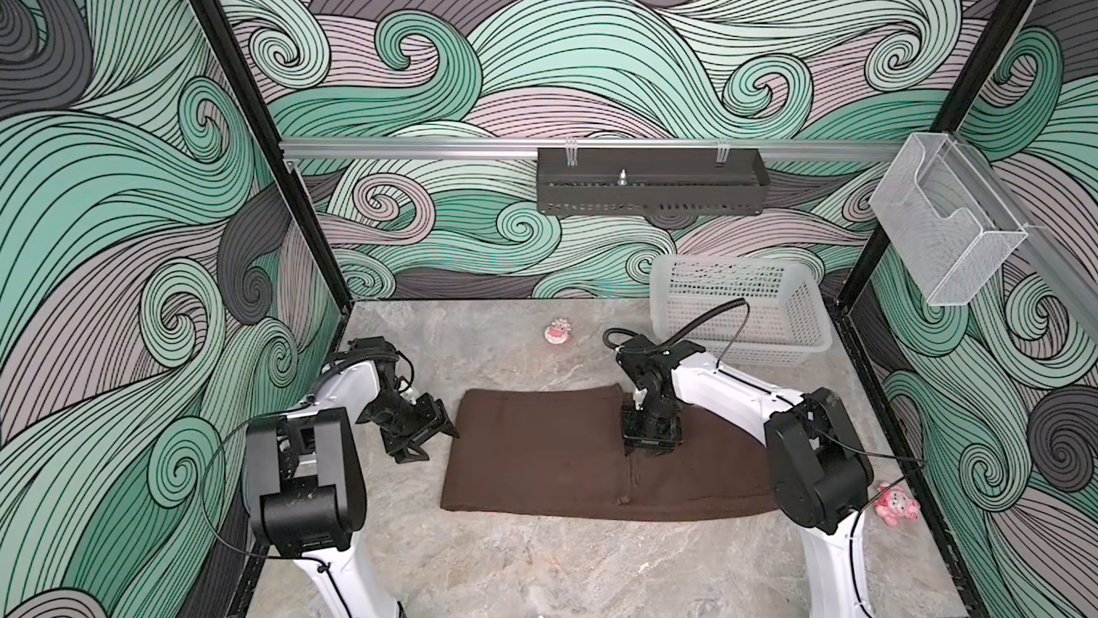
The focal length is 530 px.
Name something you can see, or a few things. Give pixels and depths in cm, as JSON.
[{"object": "small pink white cupcake toy", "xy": [559, 332], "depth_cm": 114.7}]
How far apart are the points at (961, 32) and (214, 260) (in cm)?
125.2
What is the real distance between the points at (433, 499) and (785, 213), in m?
0.915
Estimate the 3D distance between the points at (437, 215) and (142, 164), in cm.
51.0
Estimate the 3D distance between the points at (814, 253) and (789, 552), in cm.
67.8
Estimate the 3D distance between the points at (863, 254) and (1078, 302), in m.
0.526
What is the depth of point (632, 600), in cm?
82.1
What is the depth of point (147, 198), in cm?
70.6
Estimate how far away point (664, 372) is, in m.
0.732
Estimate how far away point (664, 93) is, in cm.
92.9
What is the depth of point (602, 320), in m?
1.220
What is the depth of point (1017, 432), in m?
0.816
